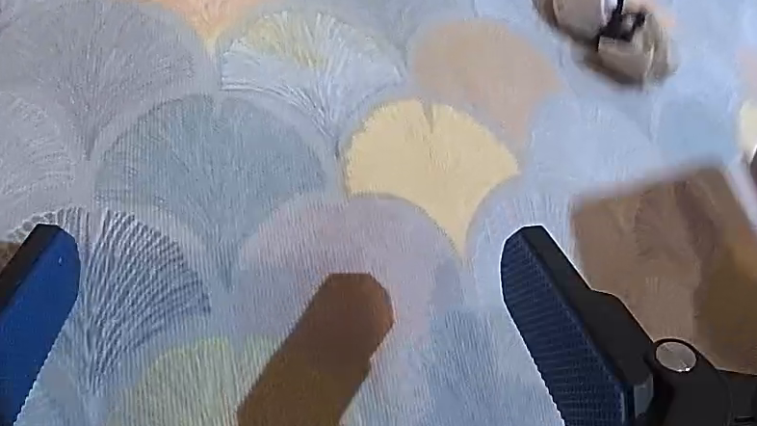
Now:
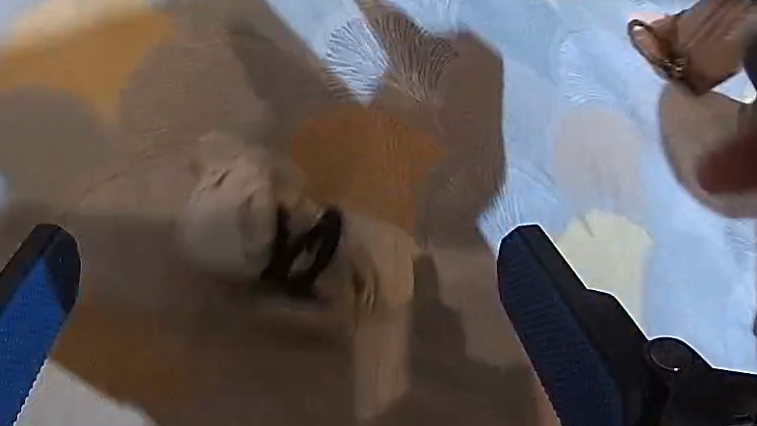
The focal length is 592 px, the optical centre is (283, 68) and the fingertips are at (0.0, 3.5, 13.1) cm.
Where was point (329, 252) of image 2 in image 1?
[640, 24]
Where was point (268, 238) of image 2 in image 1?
[612, 3]
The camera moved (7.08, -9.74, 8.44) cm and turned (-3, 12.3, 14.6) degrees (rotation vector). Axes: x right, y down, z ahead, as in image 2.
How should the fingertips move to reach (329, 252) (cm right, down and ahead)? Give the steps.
Match in image 1: (640, 24)
Lens distortion: too large to triangulate
Depth by eye ≈ 12.9 cm
Right of the camera ≈ 1.0 cm
Down from the camera ≈ 4.2 cm
Offset = (right, down, depth) - fingertips = (1.0, 4.2, 12.9) - (0.0, 3.5, 13.1) = (1.0, 0.7, -0.2) cm
Is that point where the fingertips would close? yes
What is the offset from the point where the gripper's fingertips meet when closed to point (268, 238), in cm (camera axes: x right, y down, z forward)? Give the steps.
Match in image 1: (612, 3)
Lens distortion: too large to triangulate
Depth by eye ≈ 12.8 cm
Right of the camera = (x - centre x) · depth / focal length = (268 - 283) · 12.8 / 592 = -0.3 cm
Down from the camera = (y - centre y) · depth / focal length = (238 - 68) · 12.8 / 592 = 3.7 cm
Offset = (right, down, depth) - fingertips = (-0.3, 3.7, 12.8) - (0.0, 3.5, 13.1) = (-0.3, 0.2, -0.3) cm
Is that point where the fingertips would close? yes
